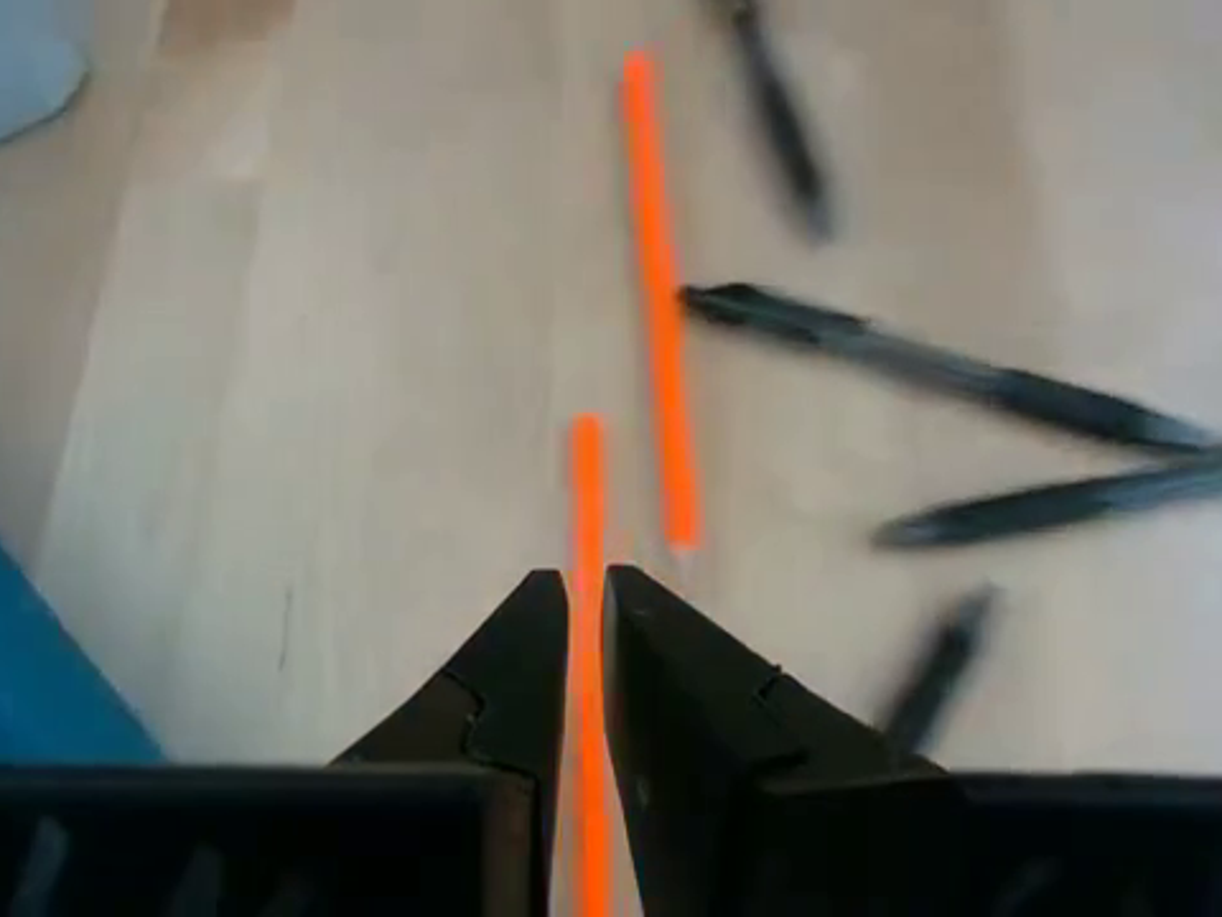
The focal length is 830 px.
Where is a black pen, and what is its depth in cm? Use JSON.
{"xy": [1029, 396], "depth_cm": 21.4}
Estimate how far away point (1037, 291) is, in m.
0.231
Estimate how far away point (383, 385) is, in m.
0.236
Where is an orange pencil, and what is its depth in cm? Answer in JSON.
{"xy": [645, 164], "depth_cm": 25.1}
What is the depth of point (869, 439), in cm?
22.1
